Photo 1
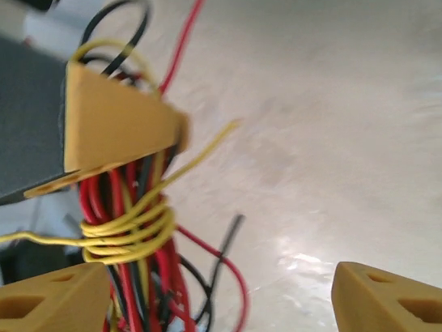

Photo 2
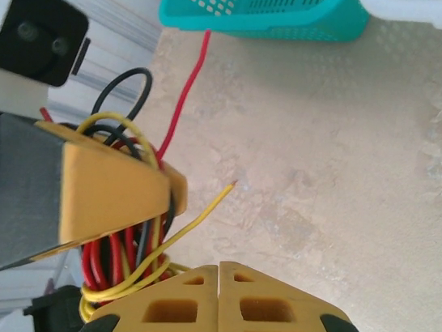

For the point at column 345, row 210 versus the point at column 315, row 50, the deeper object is the point at column 315, row 50.
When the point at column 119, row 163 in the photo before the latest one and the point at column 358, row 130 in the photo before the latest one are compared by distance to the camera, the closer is the point at column 119, row 163 in the photo before the latest one.
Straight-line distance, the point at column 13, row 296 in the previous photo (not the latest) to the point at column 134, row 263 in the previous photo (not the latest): 51 mm.
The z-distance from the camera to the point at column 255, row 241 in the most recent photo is 363 mm.
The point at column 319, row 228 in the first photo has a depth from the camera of 274 mm.
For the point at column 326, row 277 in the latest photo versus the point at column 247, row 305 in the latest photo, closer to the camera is the point at column 247, row 305 in the latest photo.
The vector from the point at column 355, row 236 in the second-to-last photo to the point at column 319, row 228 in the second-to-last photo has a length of 30 mm.
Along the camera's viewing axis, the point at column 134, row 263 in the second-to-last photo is 121 mm out.
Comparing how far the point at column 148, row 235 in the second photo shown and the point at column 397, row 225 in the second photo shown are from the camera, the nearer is the point at column 148, row 235 in the second photo shown.
